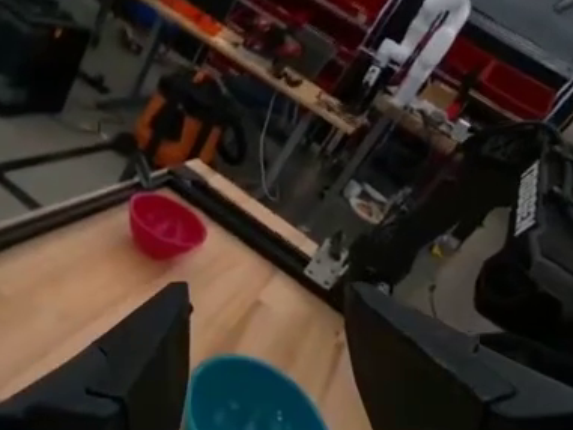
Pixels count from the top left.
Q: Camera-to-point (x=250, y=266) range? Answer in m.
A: The distance from the camera to point (x=250, y=266) is 0.77 m.
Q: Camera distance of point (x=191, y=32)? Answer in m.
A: The distance between the lens and point (x=191, y=32) is 2.66 m.
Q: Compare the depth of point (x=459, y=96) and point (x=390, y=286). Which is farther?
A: Looking at point (x=459, y=96) and point (x=390, y=286), the one further back is point (x=459, y=96).
